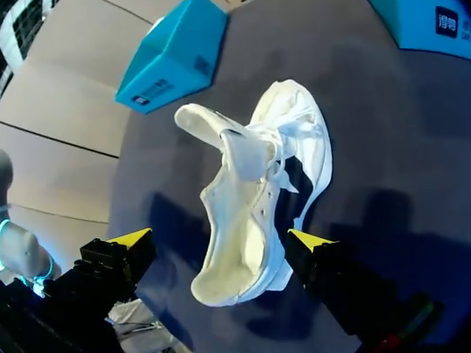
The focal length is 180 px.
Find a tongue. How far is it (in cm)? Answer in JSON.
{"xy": [246, 151], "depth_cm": 11.9}
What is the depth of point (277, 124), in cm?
17.3
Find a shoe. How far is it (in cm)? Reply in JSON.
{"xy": [275, 171], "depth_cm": 15.9}
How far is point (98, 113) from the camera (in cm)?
133.7
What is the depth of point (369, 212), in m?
0.16
